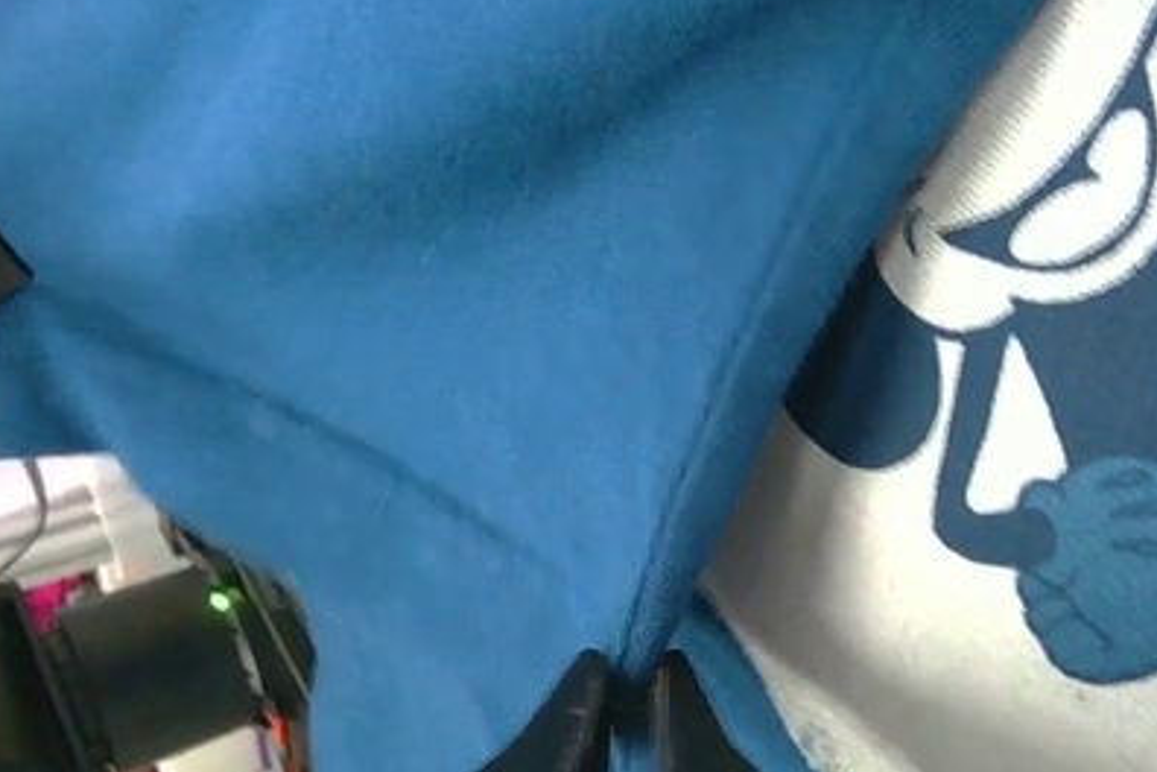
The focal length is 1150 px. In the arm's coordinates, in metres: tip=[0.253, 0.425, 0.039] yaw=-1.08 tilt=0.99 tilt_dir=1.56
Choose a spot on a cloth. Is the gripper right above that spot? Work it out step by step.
Cloth: at (407, 194)
Going straight down, the gripper lands at: (761, 617)
Offset right in the picture ≈ -0.044 m
Offset up in the picture ≈ 0.055 m
Picture right, in the arm's axes = (cos(yaw), sin(yaw)) = (cos(-1.08), sin(-1.08)) = (0.471, -0.882)
Picture up, in the arm's axes = (-sin(yaw), cos(yaw)) = (0.882, 0.471)
Move = offset right × picture right + offset up × picture up = -0.044 × (0.471, -0.882) + 0.055 × (0.882, 0.471) = (0.028, 0.065) m
Goal = tip + move = (0.253, 0.425) + (0.028, 0.065) = (0.281, 0.490) m
Distance to move = √(0.028² + 0.065²) = 0.071 m
Lined up (within 0.02 m)? 0.071 ≥ 0.02, so no
